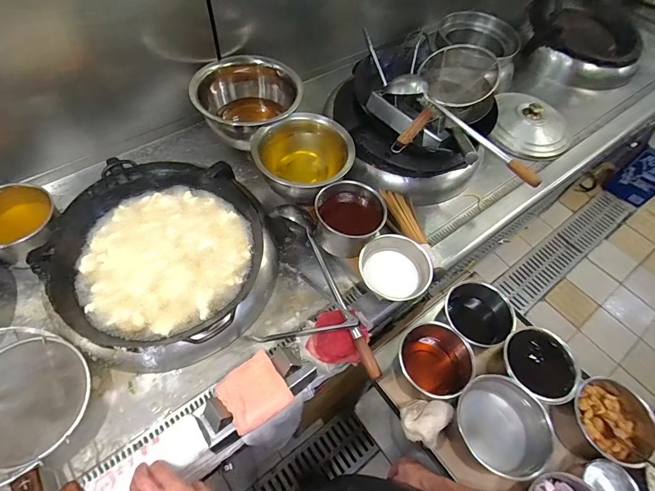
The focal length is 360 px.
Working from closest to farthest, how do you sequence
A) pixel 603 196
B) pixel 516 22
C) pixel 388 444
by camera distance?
pixel 388 444, pixel 516 22, pixel 603 196

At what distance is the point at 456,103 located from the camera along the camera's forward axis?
1117mm

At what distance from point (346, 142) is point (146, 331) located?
2.153 ft

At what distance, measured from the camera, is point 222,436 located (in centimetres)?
69.7

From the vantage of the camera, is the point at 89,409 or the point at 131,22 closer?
the point at 89,409

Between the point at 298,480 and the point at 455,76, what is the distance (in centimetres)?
148.8

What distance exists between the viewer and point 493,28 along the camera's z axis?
1.388m

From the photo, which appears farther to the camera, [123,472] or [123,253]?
[123,253]

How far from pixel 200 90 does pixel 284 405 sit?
2.789 ft

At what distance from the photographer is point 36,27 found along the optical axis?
91.4 cm

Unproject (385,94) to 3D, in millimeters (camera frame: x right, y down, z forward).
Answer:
(168, -438, 1038)

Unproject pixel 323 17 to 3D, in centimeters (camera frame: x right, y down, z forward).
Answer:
(-1.9, -97.5, 152.8)

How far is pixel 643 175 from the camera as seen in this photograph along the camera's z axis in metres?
1.934

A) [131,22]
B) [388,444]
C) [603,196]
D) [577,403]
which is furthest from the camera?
[603,196]

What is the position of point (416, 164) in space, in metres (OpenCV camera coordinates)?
(0.266, -0.241, 1.072)

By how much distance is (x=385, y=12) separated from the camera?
1474mm

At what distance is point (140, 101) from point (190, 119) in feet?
0.514

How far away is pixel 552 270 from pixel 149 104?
6.305 ft

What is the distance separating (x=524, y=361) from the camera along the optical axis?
2.575 feet

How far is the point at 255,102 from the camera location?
113.4 centimetres

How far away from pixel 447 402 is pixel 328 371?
0.251 meters

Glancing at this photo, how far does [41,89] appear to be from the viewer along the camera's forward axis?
3.304ft

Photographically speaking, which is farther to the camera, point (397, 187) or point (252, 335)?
point (397, 187)
